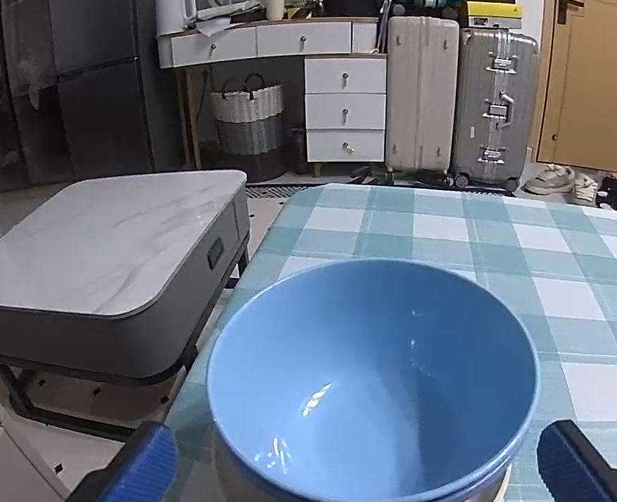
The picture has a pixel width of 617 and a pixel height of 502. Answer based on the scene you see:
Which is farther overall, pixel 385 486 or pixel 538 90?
pixel 538 90

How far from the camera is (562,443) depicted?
0.083 meters

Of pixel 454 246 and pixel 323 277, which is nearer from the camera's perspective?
pixel 323 277

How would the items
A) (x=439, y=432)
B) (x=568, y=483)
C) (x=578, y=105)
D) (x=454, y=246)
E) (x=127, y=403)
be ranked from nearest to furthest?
1. (x=568, y=483)
2. (x=439, y=432)
3. (x=454, y=246)
4. (x=127, y=403)
5. (x=578, y=105)

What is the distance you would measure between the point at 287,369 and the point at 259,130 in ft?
5.809

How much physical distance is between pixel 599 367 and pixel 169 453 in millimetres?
388

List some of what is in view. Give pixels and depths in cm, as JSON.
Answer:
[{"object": "checked table", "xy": [608, 309], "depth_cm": 40.1}, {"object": "low grey marble-topped table", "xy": [108, 260], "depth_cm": 72.8}]

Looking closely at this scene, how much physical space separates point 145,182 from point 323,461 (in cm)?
99.4

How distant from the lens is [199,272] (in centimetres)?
78.8

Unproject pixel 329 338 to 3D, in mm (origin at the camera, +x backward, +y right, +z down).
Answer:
(-267, 13, 55)

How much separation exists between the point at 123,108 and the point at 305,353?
1.965 metres

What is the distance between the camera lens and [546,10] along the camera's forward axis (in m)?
1.795

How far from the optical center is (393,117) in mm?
1778

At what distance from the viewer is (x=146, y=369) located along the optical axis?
0.651 m

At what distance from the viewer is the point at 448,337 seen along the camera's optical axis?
0.812 ft

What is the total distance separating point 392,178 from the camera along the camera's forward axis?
189.6cm

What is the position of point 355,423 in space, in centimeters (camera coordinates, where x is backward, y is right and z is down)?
(-24.8, 2.8, 10.5)

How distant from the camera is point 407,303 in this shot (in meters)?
0.262
